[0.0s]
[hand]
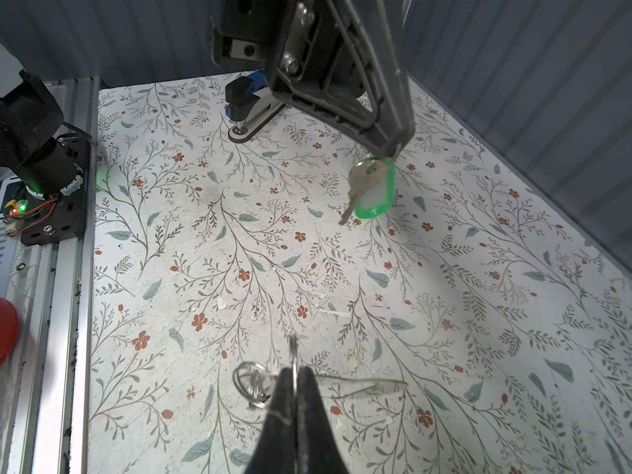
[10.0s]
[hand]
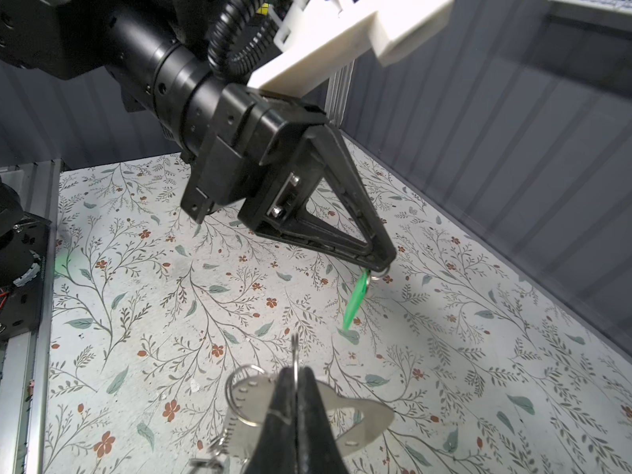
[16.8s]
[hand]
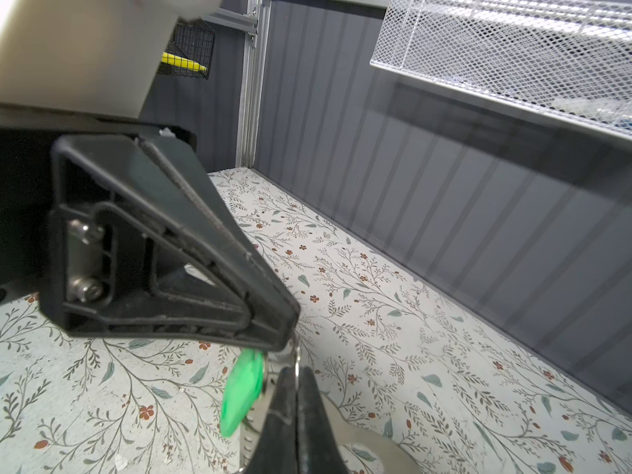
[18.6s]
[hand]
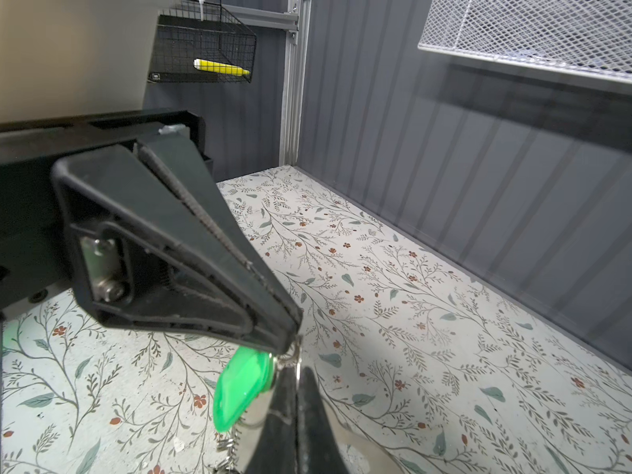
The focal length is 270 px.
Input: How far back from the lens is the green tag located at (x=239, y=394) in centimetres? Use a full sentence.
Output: The green tag located at (x=239, y=394) sits 9.7 cm from the camera.
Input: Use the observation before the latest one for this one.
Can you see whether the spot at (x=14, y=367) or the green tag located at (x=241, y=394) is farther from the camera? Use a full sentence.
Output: In terms of distance to the camera, between the spot at (x=14, y=367) and the green tag located at (x=241, y=394) the larger belongs to the spot at (x=14, y=367).
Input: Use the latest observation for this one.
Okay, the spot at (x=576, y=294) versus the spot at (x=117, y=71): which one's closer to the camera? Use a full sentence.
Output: Of the spot at (x=576, y=294) and the spot at (x=117, y=71), the camera is closer to the spot at (x=117, y=71).
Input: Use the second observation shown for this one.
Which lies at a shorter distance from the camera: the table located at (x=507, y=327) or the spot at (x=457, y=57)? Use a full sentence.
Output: Of the spot at (x=457, y=57) and the table located at (x=507, y=327), the one nearer the lens is the table located at (x=507, y=327).
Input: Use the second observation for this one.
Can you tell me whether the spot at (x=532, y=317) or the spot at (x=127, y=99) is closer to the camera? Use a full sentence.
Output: In the comparison between the spot at (x=532, y=317) and the spot at (x=127, y=99), the closer to the camera is the spot at (x=127, y=99).
